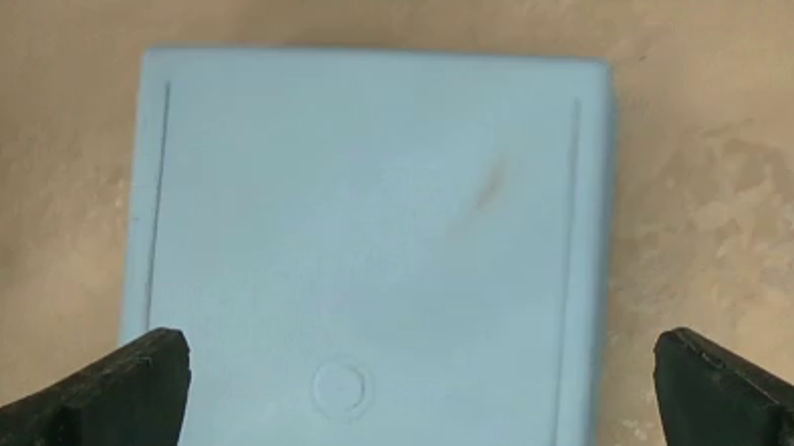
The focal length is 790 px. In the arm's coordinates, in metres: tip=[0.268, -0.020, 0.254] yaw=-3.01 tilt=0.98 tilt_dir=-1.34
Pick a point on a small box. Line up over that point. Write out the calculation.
Small box: at (369, 229)
Where the gripper would land: (483, 335)
Gap right in the image ~ -0.044 m
Gap up in the image ~ 0.041 m
Image right, in the arm's axes = (cos(yaw), sin(yaw)) = (cos(-3.01), sin(-3.01)) = (-0.991, -0.131)
Image up, in the arm's axes = (-sin(yaw), cos(yaw)) = (0.131, -0.991)
Move = gap right * image right + gap up * image up = -0.044 * (-0.991, -0.131) + 0.041 * (0.131, -0.991) = (0.049, -0.035) m
Target = tip + move = (0.268, -0.020) + (0.049, -0.035) = (0.317, -0.055) m
Length of the move = sqrt(0.049**2 + (-0.035)**2) = 0.060 m
Already lined up (within 0.02 m)? 0.060 >= 0.02, so no
